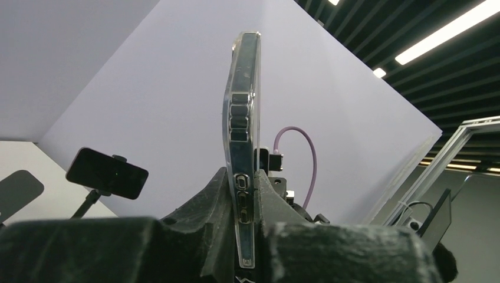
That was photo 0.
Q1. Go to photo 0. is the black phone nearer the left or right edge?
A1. Left

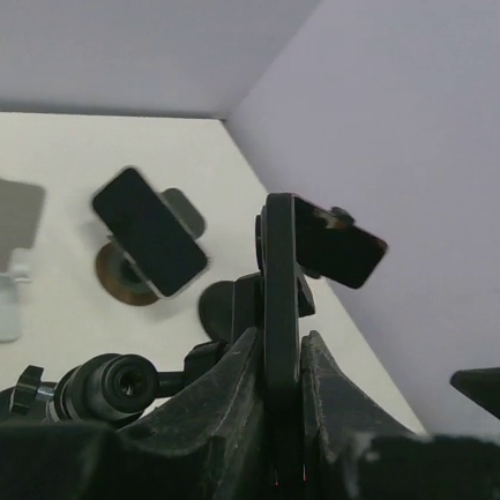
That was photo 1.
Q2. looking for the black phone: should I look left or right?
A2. Left

